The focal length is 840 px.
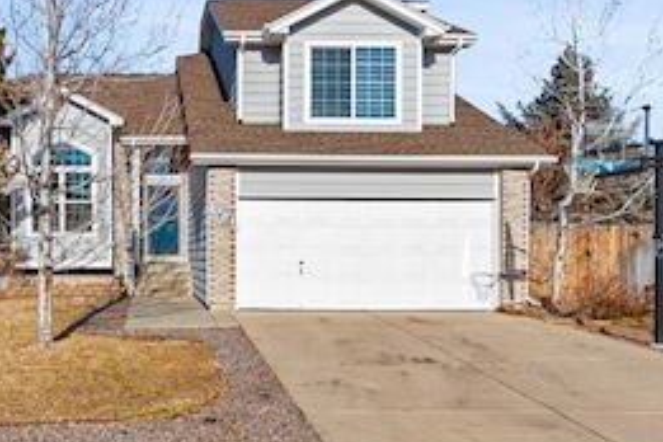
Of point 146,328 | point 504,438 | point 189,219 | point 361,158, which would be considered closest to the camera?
point 504,438

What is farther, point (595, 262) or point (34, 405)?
point (595, 262)

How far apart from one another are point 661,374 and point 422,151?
7.23 meters

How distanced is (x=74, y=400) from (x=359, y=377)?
11.0 feet

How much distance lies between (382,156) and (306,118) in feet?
6.90

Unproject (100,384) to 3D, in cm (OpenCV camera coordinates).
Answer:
(-256, 182, 892)

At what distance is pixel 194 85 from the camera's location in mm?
20634

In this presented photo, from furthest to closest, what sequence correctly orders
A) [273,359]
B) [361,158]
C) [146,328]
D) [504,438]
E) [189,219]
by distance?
[189,219] > [361,158] > [146,328] > [273,359] > [504,438]

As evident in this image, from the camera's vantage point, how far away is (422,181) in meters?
16.9

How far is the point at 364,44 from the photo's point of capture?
17.9 meters

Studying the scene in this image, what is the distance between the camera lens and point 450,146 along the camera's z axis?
56.4ft

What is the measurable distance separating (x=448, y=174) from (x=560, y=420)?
30.4 ft

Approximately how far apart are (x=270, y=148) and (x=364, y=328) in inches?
169

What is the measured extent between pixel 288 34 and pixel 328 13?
3.07 ft

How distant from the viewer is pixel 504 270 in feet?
56.6

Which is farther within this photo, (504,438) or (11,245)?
(11,245)

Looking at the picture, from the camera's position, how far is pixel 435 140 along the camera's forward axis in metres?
17.5

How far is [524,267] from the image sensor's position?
17.5 meters

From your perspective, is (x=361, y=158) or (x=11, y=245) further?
(x=11, y=245)

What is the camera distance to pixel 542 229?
21.9 metres

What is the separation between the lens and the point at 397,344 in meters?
12.3

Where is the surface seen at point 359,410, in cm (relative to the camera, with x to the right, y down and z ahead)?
(24, 184, 821)

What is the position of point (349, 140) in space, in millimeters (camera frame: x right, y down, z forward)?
(272, -1562, 17014)
